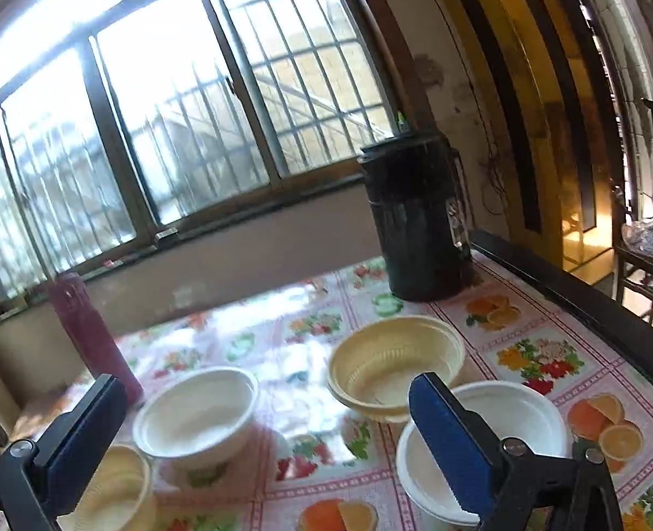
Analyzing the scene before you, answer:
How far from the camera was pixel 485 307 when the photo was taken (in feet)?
1.42

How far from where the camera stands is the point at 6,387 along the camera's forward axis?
1.17 meters

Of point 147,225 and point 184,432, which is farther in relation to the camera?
point 147,225

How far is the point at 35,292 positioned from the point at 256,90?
61.08 inches

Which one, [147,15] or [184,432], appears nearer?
[184,432]

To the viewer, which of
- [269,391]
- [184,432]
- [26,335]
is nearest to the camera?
[184,432]

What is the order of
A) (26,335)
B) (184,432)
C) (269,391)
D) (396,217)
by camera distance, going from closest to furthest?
(184,432)
(269,391)
(396,217)
(26,335)

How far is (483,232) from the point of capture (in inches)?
26.39

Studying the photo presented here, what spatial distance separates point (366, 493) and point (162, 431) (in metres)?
0.24

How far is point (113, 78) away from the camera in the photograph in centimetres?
116.2

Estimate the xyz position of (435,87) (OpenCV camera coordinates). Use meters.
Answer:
(0.495, -0.753, 1.245)

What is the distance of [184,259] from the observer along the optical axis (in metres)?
1.28

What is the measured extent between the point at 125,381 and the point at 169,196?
1.14m

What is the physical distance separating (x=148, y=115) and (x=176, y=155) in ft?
0.81

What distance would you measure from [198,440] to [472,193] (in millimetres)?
1432

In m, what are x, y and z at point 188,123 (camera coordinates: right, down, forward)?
(-0.606, -0.658, 1.341)

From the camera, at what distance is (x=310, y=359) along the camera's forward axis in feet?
1.47

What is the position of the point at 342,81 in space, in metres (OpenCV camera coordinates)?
(0.106, -0.865, 1.425)

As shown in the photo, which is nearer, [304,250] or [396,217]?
[396,217]

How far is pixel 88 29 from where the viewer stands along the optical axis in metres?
1.00

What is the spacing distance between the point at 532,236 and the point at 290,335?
4.271 ft

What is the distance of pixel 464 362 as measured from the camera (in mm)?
351

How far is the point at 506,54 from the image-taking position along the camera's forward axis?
994 millimetres
